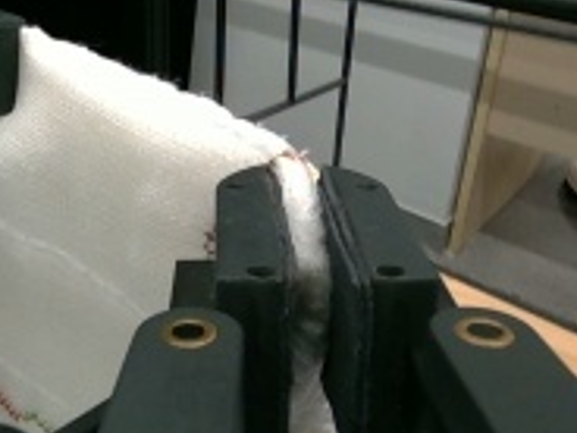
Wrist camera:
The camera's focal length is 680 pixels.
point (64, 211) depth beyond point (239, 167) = 0.033 m.
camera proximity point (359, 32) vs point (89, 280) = Point (89, 280).
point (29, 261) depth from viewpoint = 0.164 m.
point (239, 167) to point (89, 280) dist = 0.056 m.
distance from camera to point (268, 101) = 1.826 m.
